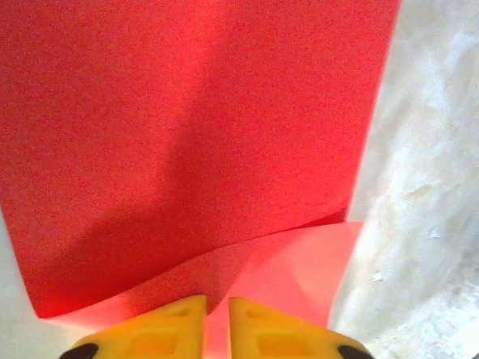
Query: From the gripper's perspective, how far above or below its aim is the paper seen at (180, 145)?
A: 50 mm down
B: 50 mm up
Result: B: 50 mm up
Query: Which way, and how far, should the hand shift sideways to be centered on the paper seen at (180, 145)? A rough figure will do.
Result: 9 mm to the left
